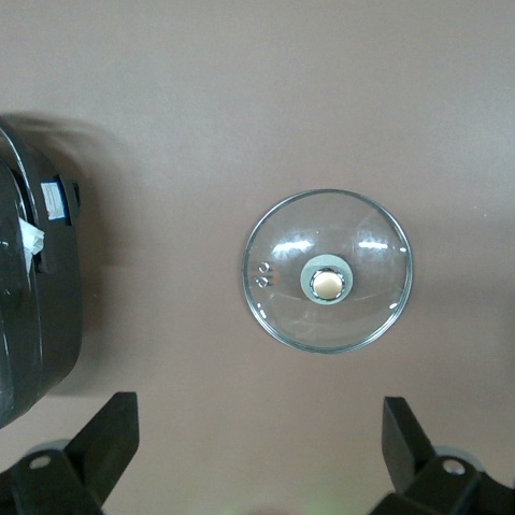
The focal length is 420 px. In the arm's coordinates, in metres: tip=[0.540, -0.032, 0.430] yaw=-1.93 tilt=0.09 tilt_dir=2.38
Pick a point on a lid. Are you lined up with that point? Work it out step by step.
Lid: at (328, 259)
Spot straight below the gripper: (290, 253)
Gap right in the image: about 0.052 m
Gap up in the image: about -0.005 m
Image right, in the arm's axes = (cos(yaw), sin(yaw)) = (cos(-1.93), sin(-1.93)) = (-0.352, -0.936)
Image up, in the arm's axes = (-sin(yaw), cos(yaw)) = (0.936, -0.352)
Move = gap right * image right + gap up * image up = 0.052 * (-0.352, -0.936) + (-0.005) * (0.936, -0.352) = (-0.023, -0.047) m
Target = tip + move = (0.540, -0.032) + (-0.023, -0.047) = (0.517, -0.079) m
Distance to move = sqrt((-0.023)^2 + (-0.047)^2) = 0.052 m
Lined up (within 0.02 m)? 0.052 >= 0.02, so no
